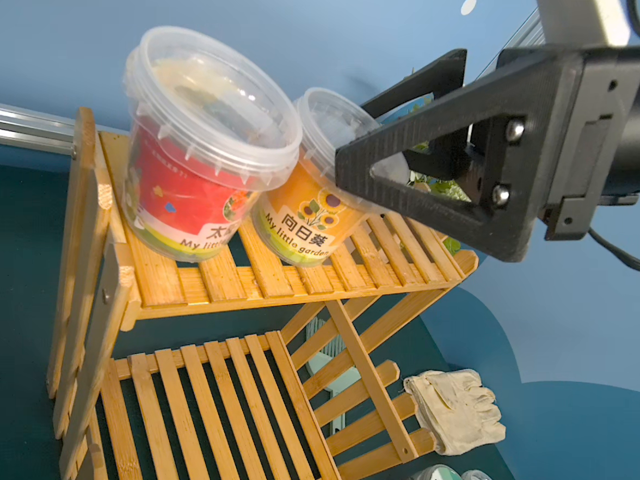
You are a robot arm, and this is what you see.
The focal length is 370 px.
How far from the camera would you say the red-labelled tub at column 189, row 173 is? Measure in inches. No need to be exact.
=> around 5 in
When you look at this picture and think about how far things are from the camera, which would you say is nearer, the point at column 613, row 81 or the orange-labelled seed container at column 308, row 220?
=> the point at column 613, row 81
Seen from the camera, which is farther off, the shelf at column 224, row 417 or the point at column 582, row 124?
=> the shelf at column 224, row 417
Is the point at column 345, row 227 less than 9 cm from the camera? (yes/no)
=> no
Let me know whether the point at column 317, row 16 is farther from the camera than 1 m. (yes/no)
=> no
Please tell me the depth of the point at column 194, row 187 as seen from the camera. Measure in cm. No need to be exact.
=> around 14 cm
